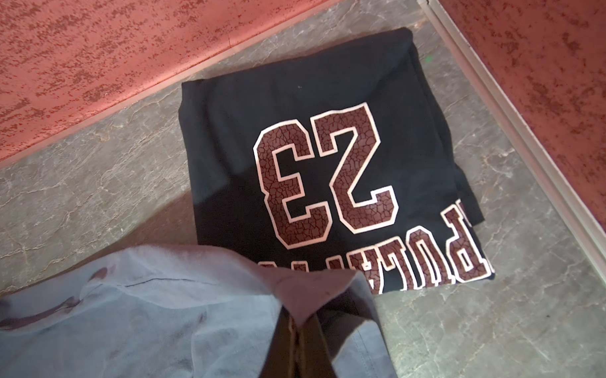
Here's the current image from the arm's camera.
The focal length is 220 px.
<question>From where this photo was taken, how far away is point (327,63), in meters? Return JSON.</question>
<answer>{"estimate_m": 0.225}</answer>
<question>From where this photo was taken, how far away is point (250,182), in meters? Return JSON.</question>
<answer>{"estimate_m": 0.218}</answer>
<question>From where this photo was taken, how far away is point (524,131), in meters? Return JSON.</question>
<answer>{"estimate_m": 0.241}</answer>
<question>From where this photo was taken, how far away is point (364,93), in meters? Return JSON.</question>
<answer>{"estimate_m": 0.221}</answer>
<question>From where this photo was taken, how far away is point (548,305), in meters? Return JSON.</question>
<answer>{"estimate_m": 0.200}</answer>
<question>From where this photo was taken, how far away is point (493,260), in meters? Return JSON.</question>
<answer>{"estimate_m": 0.211}</answer>
